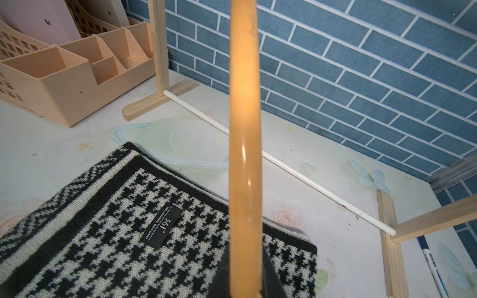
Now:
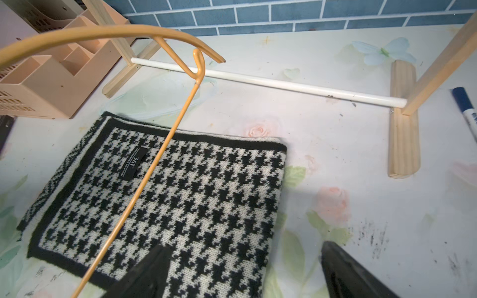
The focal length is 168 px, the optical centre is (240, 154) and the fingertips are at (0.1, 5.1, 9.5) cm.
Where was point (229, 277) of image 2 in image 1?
out of view
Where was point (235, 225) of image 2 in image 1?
out of view
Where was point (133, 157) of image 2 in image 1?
[164, 217]
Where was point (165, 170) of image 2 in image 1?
[200, 244]
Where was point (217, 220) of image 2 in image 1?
out of view
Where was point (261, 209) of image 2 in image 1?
out of view
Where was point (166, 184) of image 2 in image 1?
[202, 264]
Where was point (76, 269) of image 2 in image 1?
out of view
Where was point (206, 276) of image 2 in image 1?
out of view
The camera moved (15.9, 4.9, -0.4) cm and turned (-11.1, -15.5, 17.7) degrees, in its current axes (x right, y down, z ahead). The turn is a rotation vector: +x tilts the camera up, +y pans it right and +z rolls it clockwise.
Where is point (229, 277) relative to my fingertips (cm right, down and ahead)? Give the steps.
Same point in image 1: out of view, so can't triangulate
Depth ≈ 18.1 cm
Right of the camera ≈ -1.3 cm
Down from the camera ≈ 12.3 cm
From the fingertips = (right, down, depth) - fingertips = (-1.3, 12.3, 18.1) - (0.1, 5.1, 9.5) = (-1.4, 7.2, 8.6) cm
Would closing now pinch that exact spot? no
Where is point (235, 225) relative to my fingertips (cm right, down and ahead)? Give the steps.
Same point in image 1: out of view, so can't triangulate
Depth ≈ 20.6 cm
Right of the camera ≈ -0.6 cm
Down from the camera ≈ 8.1 cm
From the fingertips = (right, down, depth) - fingertips = (-0.6, 8.1, 20.6) - (0.1, 5.1, 9.5) = (-0.7, 3.0, 11.1) cm
Would closing now pinch that exact spot? no
